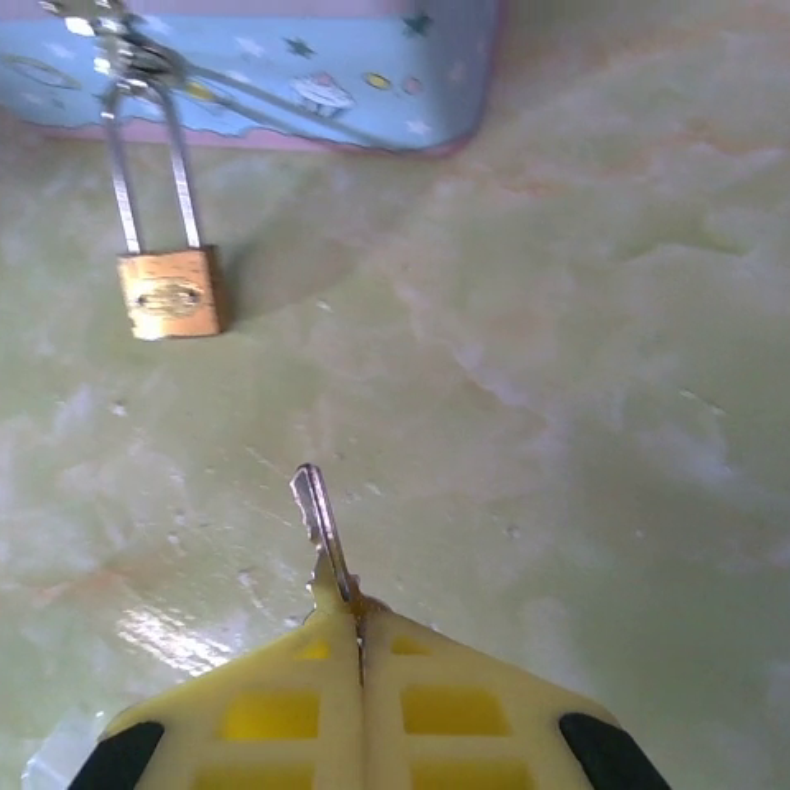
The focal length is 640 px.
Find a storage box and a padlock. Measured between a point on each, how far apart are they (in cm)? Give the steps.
Storage box: pixel (389, 74), depth ≈ 15.1 cm
Padlock: pixel (173, 288), depth ≈ 18.4 cm
Gap in the image plane ≈ 7.5 cm
Depth gap = 18.4 − 15.1 = 3.3 cm
Total distance = √(gap in the image plane² + depth gap²) = √(7.5² + 3.3²) = 8.2 cm
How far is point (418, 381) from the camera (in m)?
0.175
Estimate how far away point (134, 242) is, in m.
0.207
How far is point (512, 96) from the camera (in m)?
0.182
